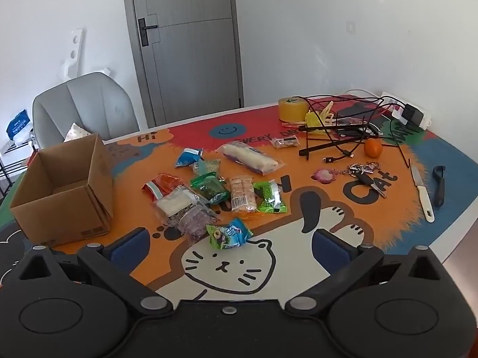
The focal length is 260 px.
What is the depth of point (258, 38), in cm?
159.3
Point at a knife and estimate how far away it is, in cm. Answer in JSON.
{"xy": [423, 195], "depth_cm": 36.2}
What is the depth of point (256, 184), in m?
0.413
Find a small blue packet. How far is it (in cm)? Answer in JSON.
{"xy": [188, 157], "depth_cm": 50.3}
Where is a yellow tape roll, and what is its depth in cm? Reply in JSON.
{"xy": [292, 109], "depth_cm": 63.6}
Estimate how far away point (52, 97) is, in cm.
86.4
